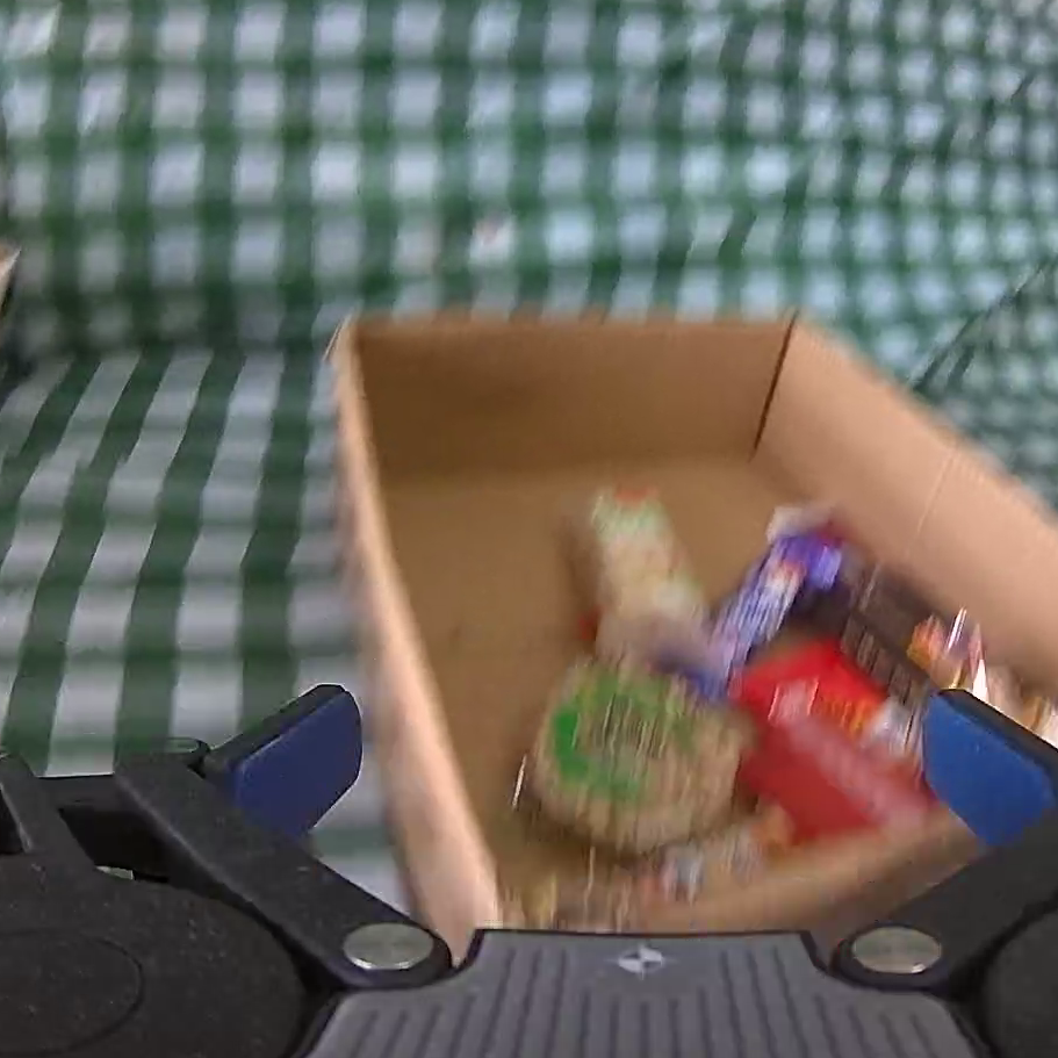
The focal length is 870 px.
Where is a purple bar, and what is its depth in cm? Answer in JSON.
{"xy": [775, 601], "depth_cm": 42.1}
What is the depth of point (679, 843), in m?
0.309
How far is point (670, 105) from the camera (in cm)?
67.5
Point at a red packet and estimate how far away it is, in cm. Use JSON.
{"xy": [827, 740], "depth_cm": 34.5}
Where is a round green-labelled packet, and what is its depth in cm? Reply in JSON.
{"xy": [630, 751], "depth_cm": 31.9}
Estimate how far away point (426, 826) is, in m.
0.244
